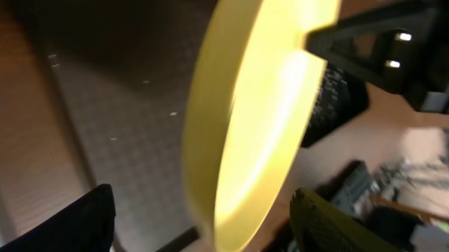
fingertips → the yellow plate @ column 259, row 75 (meters): 0.13
